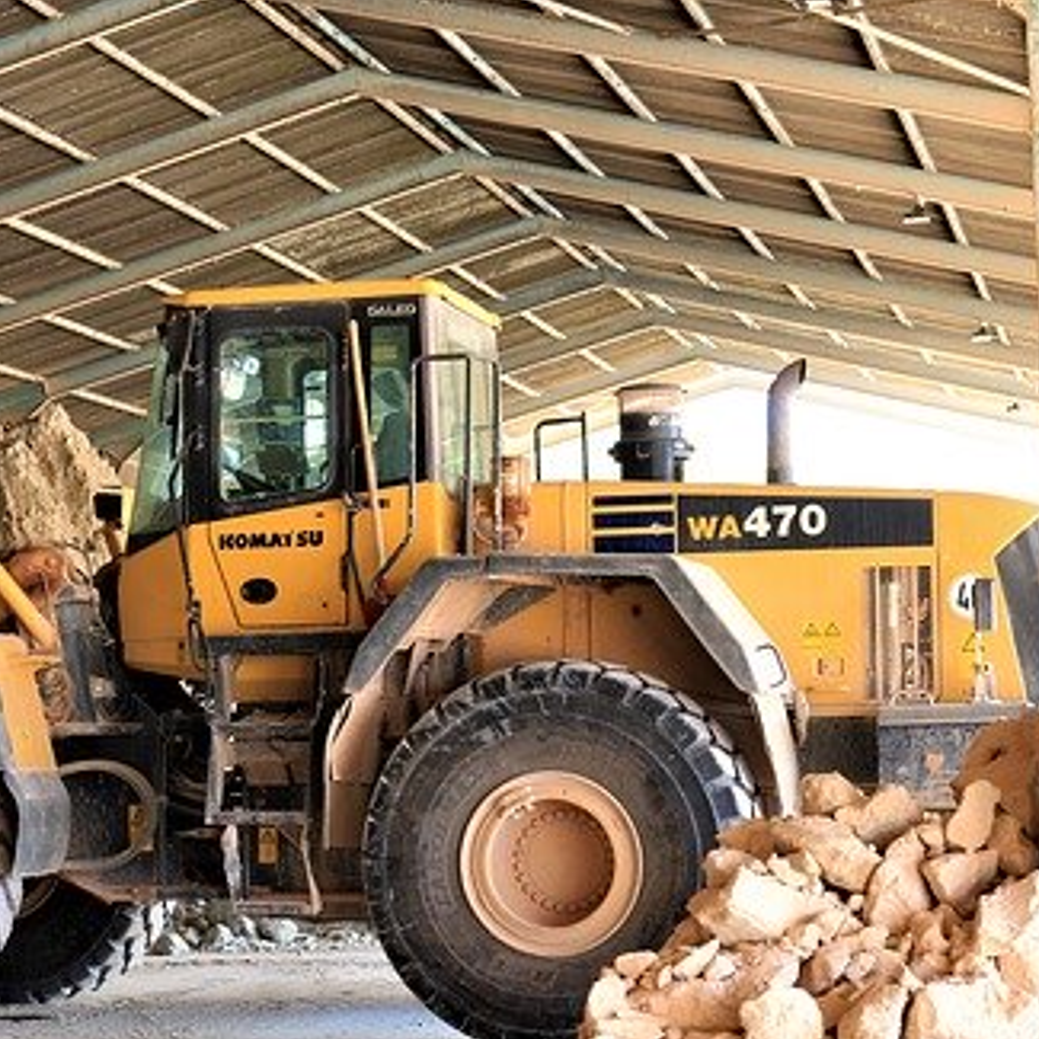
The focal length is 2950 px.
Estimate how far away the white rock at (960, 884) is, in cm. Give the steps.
Opposite edges: (922, 872), (999, 872)
True size ≈ 14.0 cm
Size in pixels = 999 − 922 = 77 px
Distance = focal length × true size / size in pixels = 2950 × 14.0 / 77 = 536.4 cm
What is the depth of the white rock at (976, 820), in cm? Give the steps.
Opposite edges: (985, 780), (961, 851)
True size ≈ 13.8 cm
Size in pixels = √((985 − 961)² + (851 − 780)²) = 75 px
Distance = focal length × true size / size in pixels = 2950 × 13.8 / 75 = 542.8 cm
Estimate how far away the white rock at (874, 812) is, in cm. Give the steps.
Opposite edges: (853, 833), (914, 795)
True size ≈ 14.0 cm
Size in pixels = √((914 − 853)² + (833 − 795)²) = 72 px
Distance = focal length × true size / size in pixels = 2950 × 14.0 / 72 = 573.6 cm
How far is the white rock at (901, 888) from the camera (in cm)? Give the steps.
Opposite edges: (897, 839), (897, 932)
True size ≈ 17.0 cm
Size in pixels = 932 − 839 = 93 px
Distance = focal length × true size / size in pixels = 2950 × 17.0 / 93 = 539.2 cm
